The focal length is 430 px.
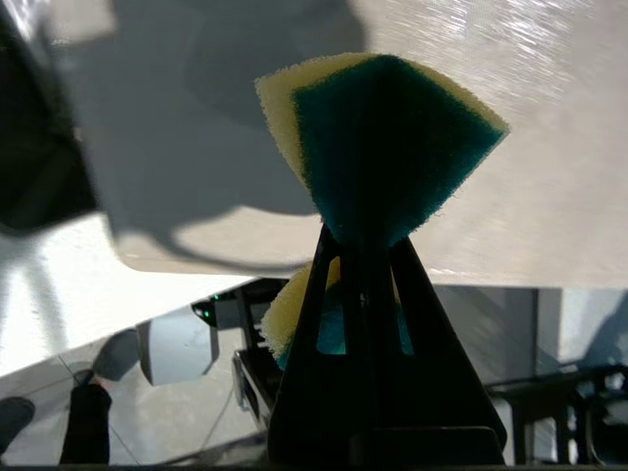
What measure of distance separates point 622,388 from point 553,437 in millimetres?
121

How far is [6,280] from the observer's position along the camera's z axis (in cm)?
30.8

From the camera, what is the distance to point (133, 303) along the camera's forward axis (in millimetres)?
339

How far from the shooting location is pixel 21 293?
313 mm

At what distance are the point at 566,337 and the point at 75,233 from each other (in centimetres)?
56.5

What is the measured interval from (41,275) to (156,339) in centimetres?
74.2

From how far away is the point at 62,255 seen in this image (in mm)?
312

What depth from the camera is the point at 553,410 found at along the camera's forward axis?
500 millimetres

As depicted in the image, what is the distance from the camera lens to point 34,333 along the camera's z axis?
1.069ft

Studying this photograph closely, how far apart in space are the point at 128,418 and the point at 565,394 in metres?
1.202

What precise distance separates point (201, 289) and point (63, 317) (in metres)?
0.105

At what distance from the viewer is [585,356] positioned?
21.69 inches

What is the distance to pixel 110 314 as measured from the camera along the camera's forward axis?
33.6 centimetres

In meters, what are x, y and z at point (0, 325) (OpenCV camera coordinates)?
(-0.233, 0.067, 0.317)

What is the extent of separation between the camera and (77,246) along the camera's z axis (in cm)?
31.3

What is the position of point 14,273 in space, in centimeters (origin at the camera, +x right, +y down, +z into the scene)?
(-21.5, 2.8, 30.8)

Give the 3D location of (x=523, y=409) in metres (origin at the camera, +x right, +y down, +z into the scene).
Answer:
(0.241, 0.201, 0.477)

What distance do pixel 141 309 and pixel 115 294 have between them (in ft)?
0.077
